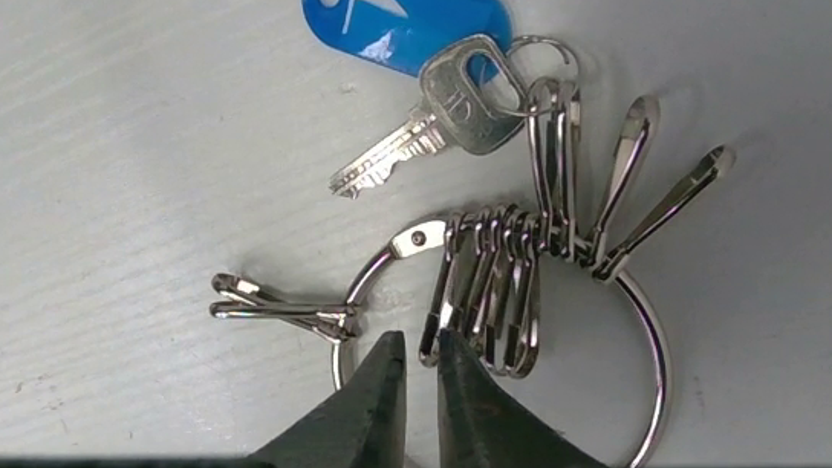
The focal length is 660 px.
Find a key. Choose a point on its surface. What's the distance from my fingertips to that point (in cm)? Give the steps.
Where the fingertips would meet: pixel (420, 346), depth ≈ 14.9 cm
Key: pixel (455, 120), depth ≈ 14.9 cm
Forward = object depth - fingertip depth = 14.9 - 14.9 = 0.0 cm
Right of the fingertips ≈ 0.8 cm
Down from the fingertips ≈ -5.1 cm
Total distance = √(forward² + right² + down²) = √(0.0² + 0.8² + (-5.1)²) = 5.2 cm
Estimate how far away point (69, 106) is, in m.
0.177
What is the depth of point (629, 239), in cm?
14.3
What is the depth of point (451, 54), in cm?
14.0
